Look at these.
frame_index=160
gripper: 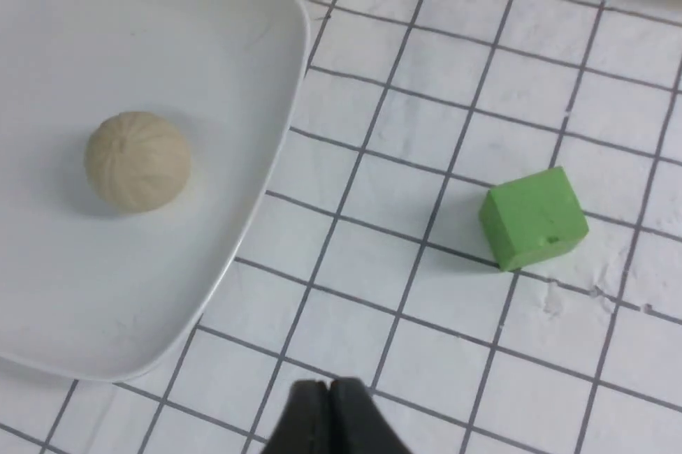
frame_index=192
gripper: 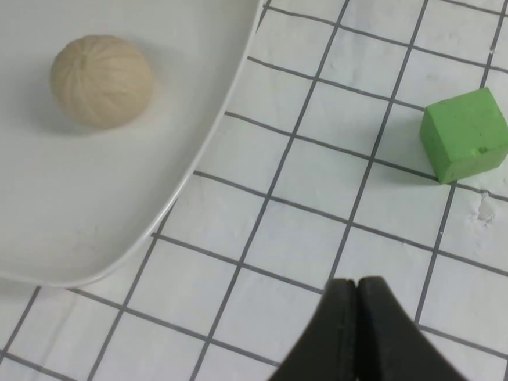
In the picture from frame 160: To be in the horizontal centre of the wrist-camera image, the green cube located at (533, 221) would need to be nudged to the left.
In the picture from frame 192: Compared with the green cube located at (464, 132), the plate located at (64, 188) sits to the left in the photo.
